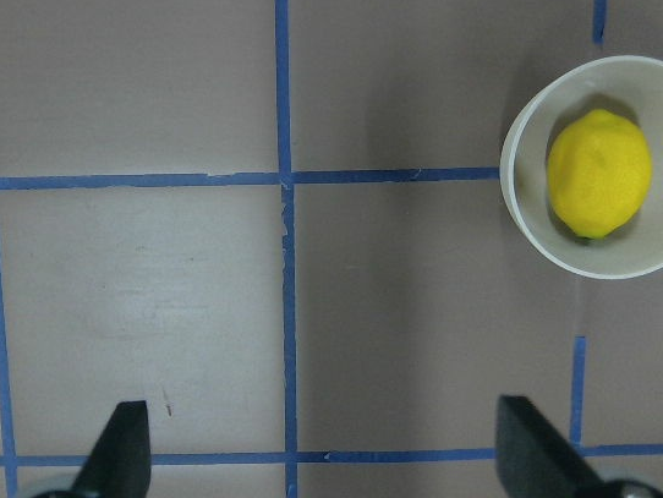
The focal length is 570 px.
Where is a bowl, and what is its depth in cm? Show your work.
Location: (623, 85)
Edges: (581, 66), (581, 274)
Span in the image = 274 - 66 = 208 px
True span ≈ 14.3 cm
Depth = focal length · true span / span in the image = 570 · 14.3 / 208 = 39.2 cm
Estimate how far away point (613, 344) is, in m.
0.47
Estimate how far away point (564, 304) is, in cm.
46.6
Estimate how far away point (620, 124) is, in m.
0.40
